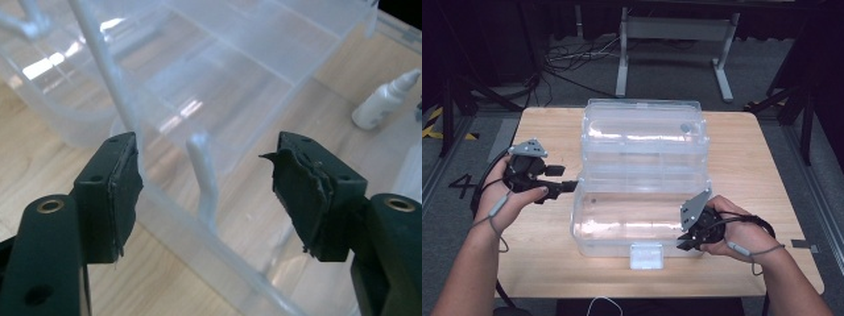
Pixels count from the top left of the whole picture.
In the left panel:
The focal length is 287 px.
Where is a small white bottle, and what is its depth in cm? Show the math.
Location: (384, 100)
Opposite edges: (379, 88), (397, 107)
Span in the image = sqrt((397 - 379)^2 + (107 - 88)^2) = 26 px
Physical span: about 2.9 cm
Depth = focal length * physical span / span in the image = 287 * 2.9 / 26 = 32.0 cm
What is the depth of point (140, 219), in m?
0.259
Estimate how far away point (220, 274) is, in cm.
24.5
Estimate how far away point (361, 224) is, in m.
0.073
